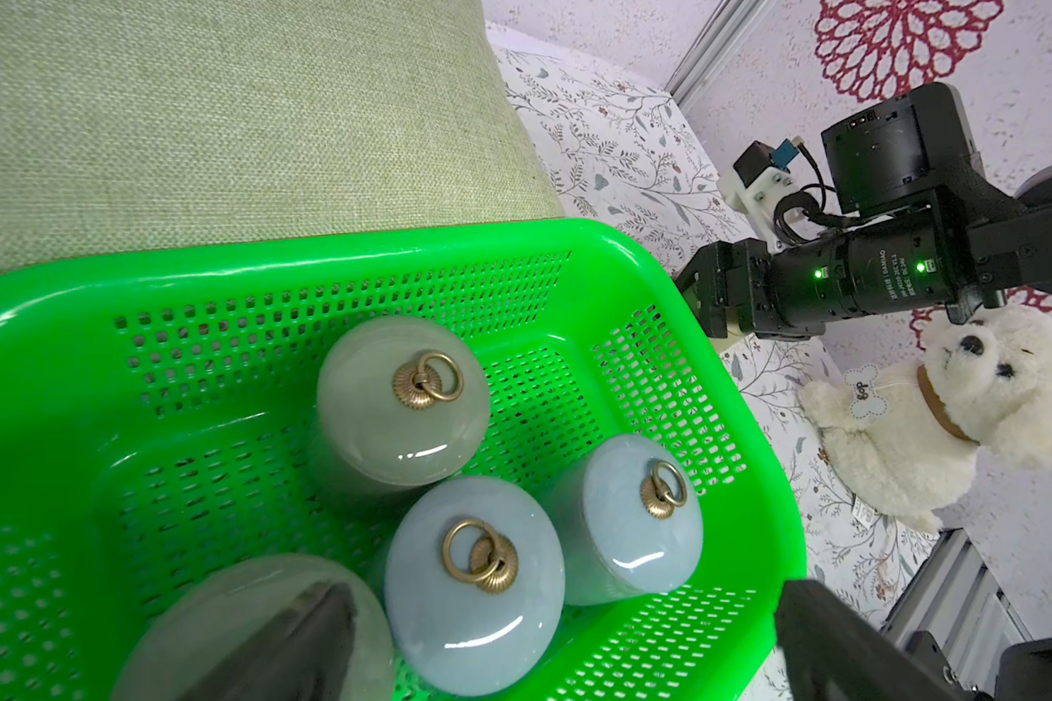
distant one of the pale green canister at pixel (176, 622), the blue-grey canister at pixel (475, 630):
blue-grey canister
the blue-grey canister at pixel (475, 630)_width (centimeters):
7.4
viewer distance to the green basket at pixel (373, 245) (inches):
9.2
